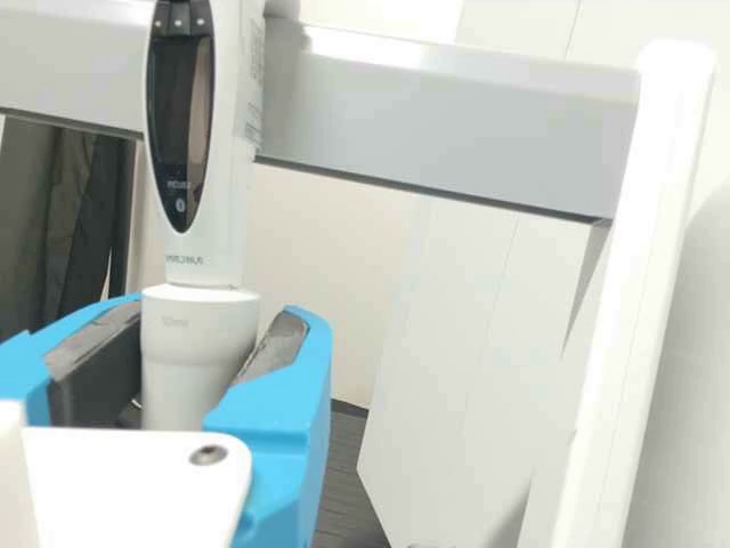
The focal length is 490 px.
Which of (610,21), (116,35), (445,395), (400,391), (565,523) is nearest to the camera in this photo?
(565,523)

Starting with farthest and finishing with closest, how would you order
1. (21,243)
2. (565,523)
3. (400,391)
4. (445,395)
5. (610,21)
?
(21,243) → (400,391) → (445,395) → (610,21) → (565,523)

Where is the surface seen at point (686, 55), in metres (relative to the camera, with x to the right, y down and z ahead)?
(0.097, -0.067, 0.155)

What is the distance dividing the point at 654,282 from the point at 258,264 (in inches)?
38.70

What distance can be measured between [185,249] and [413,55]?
0.345 ft

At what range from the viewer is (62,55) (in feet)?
0.623

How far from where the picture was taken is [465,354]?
0.329 meters

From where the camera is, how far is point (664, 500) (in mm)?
199

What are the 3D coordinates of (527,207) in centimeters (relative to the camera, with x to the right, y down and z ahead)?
(5.4, -2.3, 17.1)

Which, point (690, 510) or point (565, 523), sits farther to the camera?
point (690, 510)

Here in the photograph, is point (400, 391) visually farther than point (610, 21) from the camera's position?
Yes

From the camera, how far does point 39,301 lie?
1131mm

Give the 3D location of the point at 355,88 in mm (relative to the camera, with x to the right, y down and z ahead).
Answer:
(-5, -64, 172)

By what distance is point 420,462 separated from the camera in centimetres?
36.8

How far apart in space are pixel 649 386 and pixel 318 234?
0.912 metres

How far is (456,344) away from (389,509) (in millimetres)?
161

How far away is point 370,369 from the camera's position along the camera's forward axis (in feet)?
3.450

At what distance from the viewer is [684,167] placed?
0.153m

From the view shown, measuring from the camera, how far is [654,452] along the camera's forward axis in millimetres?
205

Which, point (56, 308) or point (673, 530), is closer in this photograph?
point (673, 530)

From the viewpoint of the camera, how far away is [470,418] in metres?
0.311

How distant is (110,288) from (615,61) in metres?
1.178
